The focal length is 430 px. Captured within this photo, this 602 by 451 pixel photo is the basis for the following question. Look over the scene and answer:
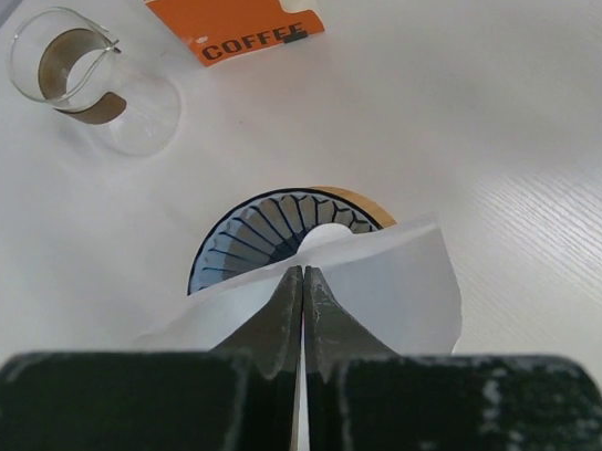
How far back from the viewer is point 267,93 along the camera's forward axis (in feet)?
1.39

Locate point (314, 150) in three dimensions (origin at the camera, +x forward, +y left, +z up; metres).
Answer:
(0.411, -0.013, 0.071)

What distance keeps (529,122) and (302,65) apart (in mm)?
216

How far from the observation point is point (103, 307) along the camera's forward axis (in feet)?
1.42

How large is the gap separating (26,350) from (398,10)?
0.50 meters

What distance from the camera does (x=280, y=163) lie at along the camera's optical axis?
415mm

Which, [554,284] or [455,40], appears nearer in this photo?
[554,284]

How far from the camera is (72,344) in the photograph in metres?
0.43

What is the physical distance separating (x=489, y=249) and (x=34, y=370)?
1.285 ft

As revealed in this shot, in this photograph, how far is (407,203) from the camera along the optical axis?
39.3cm

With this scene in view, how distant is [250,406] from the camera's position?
0.04 metres

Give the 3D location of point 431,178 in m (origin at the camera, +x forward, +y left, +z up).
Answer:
(0.391, -0.118, 0.043)

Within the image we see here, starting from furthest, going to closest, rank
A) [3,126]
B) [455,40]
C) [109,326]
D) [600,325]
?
[3,126] > [109,326] > [455,40] > [600,325]

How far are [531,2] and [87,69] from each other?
39.3cm

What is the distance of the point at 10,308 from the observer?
1.475 ft

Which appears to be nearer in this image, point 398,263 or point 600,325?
point 398,263

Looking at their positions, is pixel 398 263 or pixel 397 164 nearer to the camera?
pixel 398 263

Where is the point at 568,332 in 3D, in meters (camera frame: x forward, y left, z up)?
(0.362, -0.228, -0.091)

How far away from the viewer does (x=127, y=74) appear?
0.45 metres

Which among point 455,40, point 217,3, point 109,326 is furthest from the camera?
point 109,326

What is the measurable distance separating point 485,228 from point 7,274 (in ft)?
1.57

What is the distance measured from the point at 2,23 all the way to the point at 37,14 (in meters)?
0.23

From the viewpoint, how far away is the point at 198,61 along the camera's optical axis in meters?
0.44
